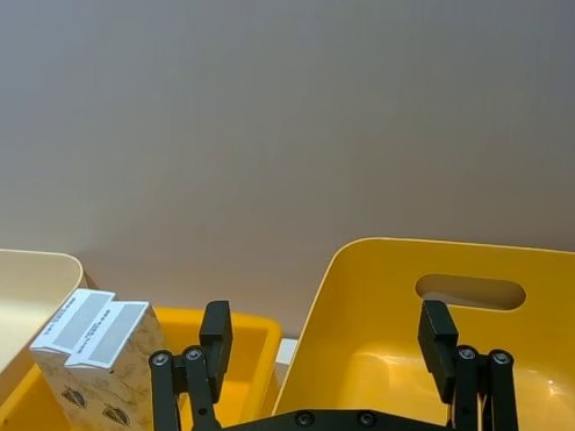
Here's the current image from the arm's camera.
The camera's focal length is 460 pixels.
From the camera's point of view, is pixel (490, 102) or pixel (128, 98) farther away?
pixel (128, 98)
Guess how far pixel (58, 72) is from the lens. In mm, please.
roughly 341 mm
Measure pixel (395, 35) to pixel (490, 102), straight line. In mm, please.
roughly 71 mm
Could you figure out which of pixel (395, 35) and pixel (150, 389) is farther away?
pixel (150, 389)
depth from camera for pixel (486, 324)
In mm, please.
roughly 355 mm
